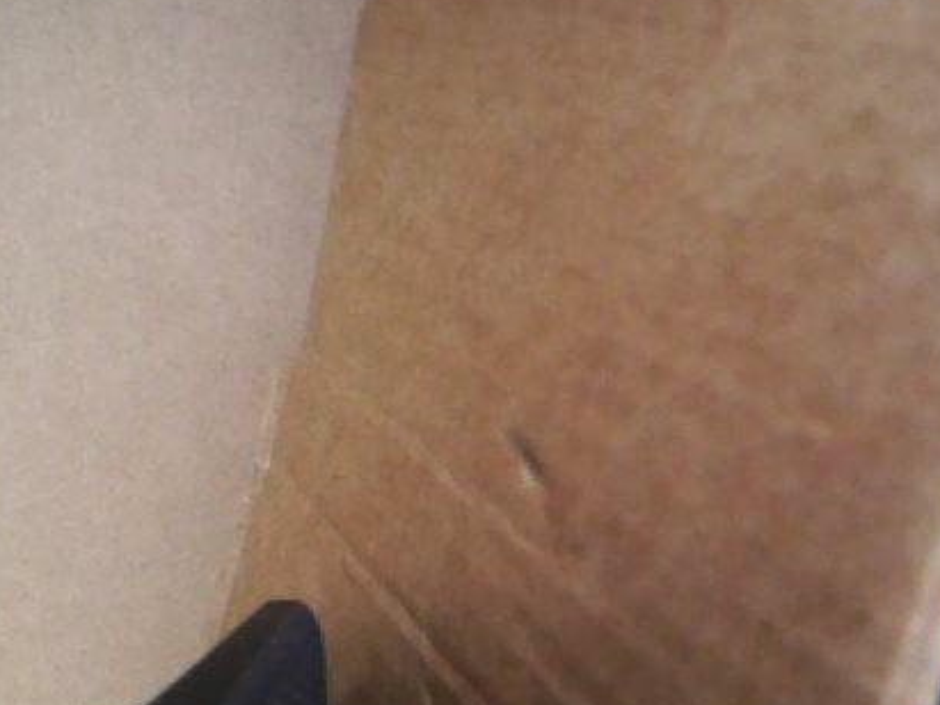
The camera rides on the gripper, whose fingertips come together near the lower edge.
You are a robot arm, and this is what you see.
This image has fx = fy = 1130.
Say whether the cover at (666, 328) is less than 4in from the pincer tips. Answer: Yes.
